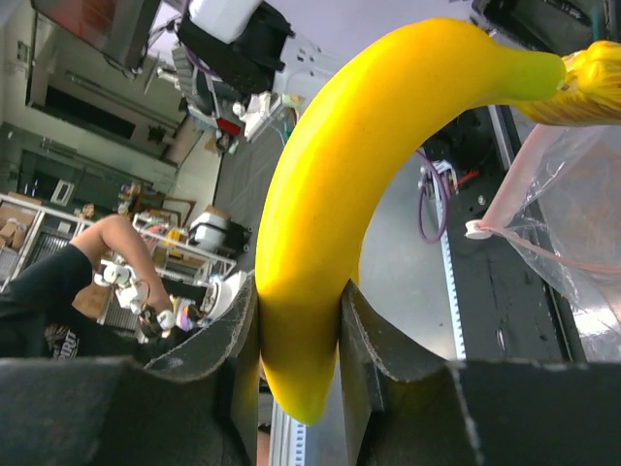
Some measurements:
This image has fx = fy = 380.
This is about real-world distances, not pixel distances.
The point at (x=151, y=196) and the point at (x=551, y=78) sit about 5874 mm from each other.
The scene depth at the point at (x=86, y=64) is 4836 mm.
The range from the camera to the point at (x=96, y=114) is 5182 mm.
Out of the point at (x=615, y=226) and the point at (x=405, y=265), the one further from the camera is the point at (x=405, y=265).
